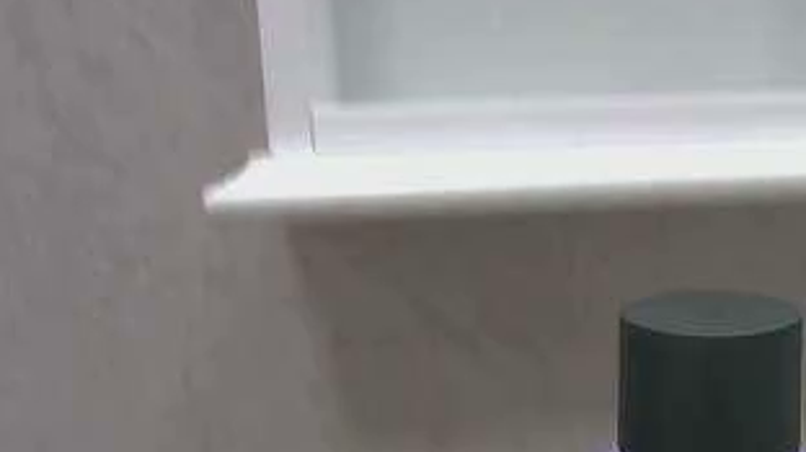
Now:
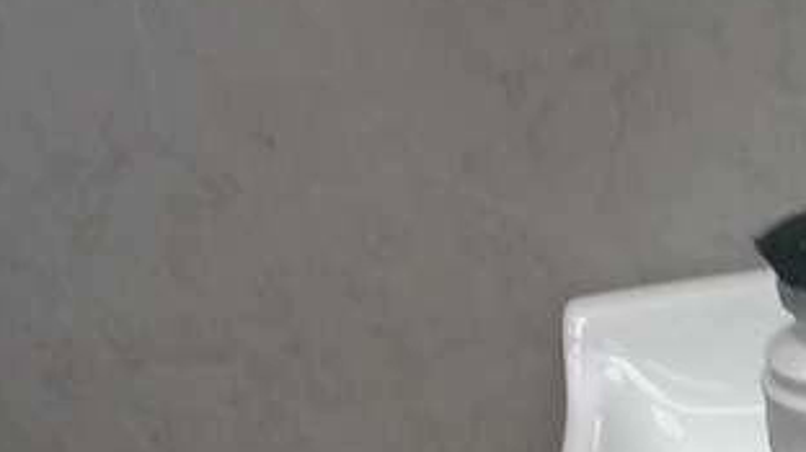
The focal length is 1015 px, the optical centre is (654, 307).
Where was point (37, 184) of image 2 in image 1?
out of view
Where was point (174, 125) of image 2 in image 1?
out of view
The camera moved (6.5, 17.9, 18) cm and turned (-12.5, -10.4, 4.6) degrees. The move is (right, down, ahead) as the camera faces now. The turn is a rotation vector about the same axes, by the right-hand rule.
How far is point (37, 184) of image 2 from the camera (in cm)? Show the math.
In image 1: out of view, so can't triangulate
Depth ≈ 41.4 cm
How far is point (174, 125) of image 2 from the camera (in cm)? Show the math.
In image 1: out of view, so can't triangulate
Depth ≈ 40.5 cm
